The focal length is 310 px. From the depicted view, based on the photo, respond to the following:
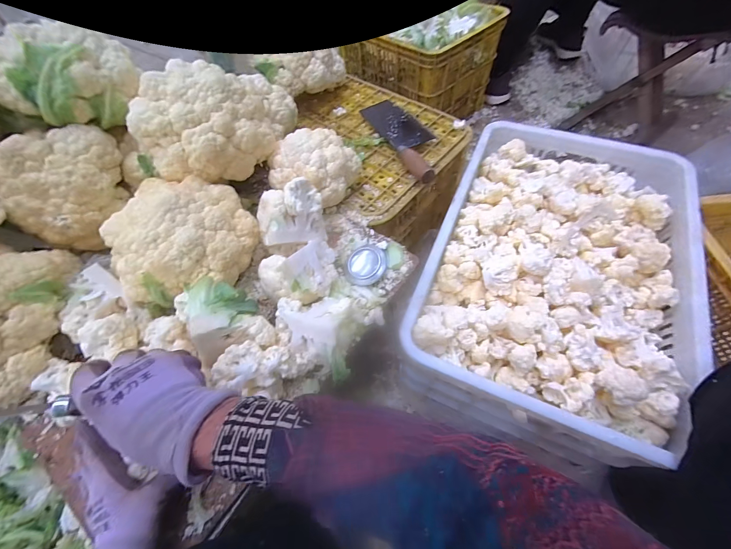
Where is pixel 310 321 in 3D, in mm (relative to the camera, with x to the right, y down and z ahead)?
(-65, 55, 362)

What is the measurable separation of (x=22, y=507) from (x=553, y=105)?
5.488ft

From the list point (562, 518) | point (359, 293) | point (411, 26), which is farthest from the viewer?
point (411, 26)

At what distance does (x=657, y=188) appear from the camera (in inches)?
22.28

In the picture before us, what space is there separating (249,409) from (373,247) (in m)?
0.285

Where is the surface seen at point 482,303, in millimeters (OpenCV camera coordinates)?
(181, 45, 479)

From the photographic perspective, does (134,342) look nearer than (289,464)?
No

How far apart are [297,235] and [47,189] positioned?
33.6 centimetres

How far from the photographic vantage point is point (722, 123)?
1033mm

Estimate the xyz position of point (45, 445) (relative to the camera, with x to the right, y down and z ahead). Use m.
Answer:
(-0.398, 0.212, 0.386)

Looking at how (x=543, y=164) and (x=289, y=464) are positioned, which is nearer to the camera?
(x=289, y=464)

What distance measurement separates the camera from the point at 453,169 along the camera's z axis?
669 millimetres

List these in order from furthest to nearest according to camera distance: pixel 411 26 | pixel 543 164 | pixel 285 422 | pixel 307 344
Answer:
pixel 411 26
pixel 543 164
pixel 307 344
pixel 285 422

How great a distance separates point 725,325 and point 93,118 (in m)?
0.973

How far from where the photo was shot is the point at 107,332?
36.1cm

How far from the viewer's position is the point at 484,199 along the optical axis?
57.2cm

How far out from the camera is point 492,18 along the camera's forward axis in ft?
3.047

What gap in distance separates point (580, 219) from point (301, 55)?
1.987 ft

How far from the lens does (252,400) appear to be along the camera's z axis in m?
0.252

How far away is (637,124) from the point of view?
99.5 cm

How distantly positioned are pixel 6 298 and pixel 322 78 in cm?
62.6

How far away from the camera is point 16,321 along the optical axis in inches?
14.41

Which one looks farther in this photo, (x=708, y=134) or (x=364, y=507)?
(x=708, y=134)
